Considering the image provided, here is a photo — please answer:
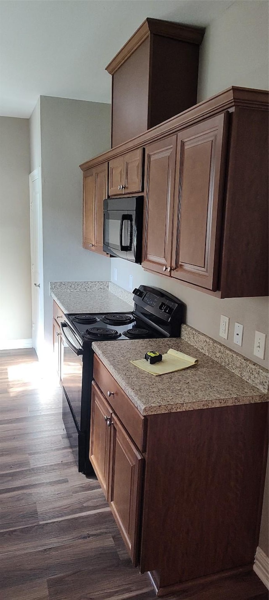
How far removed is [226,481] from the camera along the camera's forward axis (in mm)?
1809

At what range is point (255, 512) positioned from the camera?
191 cm

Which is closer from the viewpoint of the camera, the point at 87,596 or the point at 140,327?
the point at 87,596

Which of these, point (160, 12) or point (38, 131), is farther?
point (38, 131)

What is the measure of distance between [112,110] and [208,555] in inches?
112

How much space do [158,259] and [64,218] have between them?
2.07m

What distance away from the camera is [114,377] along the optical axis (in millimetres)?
1937

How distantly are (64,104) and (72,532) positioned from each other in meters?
3.45

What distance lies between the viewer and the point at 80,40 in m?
2.62

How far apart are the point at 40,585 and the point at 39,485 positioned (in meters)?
0.71

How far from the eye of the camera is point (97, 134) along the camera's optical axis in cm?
400

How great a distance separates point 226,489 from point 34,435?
175cm

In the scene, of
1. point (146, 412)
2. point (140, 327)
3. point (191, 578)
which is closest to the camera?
point (146, 412)

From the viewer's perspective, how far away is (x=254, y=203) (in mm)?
1621

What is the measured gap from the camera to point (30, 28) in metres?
2.48

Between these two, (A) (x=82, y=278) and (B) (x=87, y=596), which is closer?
(B) (x=87, y=596)

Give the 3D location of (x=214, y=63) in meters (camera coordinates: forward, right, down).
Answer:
(2.20, 0.41, -1.23)

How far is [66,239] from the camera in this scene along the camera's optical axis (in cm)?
411

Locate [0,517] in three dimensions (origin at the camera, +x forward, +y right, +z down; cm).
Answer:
(229, -73, 118)

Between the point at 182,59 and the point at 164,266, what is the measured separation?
3.88ft

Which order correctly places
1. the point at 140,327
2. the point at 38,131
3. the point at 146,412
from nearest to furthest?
the point at 146,412 < the point at 140,327 < the point at 38,131

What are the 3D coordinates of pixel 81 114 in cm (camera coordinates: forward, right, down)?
(394, -49, -172)

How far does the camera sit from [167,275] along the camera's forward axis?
2.14m
